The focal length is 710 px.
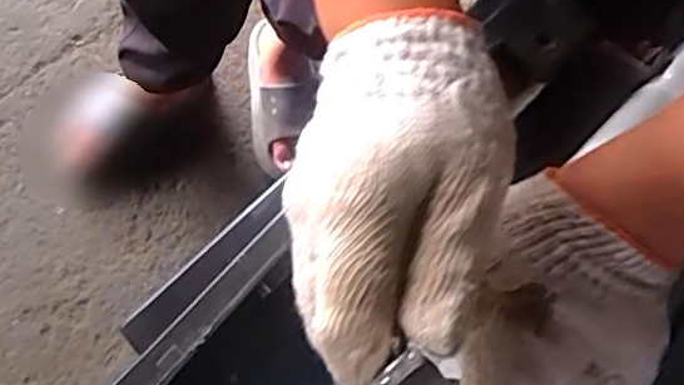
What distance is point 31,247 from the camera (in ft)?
3.307

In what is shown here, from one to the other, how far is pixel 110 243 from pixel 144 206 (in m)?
0.075

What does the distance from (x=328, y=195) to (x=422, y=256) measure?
0.125 ft

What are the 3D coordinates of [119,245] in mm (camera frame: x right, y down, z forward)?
(-332, 77, 1032)

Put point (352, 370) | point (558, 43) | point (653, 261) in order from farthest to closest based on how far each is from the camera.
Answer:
point (558, 43)
point (653, 261)
point (352, 370)

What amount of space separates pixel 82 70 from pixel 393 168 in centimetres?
94.8

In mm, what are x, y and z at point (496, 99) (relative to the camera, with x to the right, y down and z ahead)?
(55, -35, 272)

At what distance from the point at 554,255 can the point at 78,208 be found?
2.757 feet

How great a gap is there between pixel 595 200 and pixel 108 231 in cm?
82.8

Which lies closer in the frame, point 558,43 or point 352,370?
point 352,370

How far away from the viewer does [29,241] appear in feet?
3.316

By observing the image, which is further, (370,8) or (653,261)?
(653,261)

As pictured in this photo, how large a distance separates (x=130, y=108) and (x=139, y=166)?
0.312 ft

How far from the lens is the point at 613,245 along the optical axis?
0.334m

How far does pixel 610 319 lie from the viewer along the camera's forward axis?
343 mm

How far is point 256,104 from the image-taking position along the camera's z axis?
110.0cm

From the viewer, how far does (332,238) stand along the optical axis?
0.254 metres

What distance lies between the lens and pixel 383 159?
0.828 ft

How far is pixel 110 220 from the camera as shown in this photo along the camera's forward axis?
40.55 inches

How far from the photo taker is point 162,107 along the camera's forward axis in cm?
109.2

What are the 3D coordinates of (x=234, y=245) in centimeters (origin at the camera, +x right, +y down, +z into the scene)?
(-5.8, 2.6, 37.4)

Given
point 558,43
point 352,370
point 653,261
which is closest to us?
point 352,370
